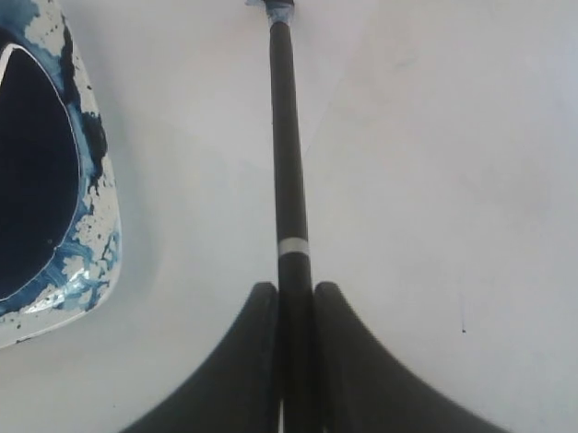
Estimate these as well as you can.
If I'm looking through this camera, how far away is the spot at (549, 50)?
Answer:
34.3 centimeters
What distance is the spot at (572, 228) from the camera at?
Answer:
34.3 centimeters
How far apart, point to point, are the spot at (501, 123) and the spot at (369, 246)?
Answer:
13.6 centimeters
How far is the spot at (78, 403) from me, looking through this camera?
Answer:
30.2 centimeters
What's the camera depth reading for the spot at (430, 394)?
Answer:
7.1 centimeters
Estimate the real-world distance between the spot at (430, 394) and the spot at (572, 228).
Answer:
33.2 centimeters
What's the camera's distance to the spot at (571, 105)?
Answer:
34.4 centimeters
Quick one: depth of the spot at (369, 246)?
Answer:
32.6 centimeters
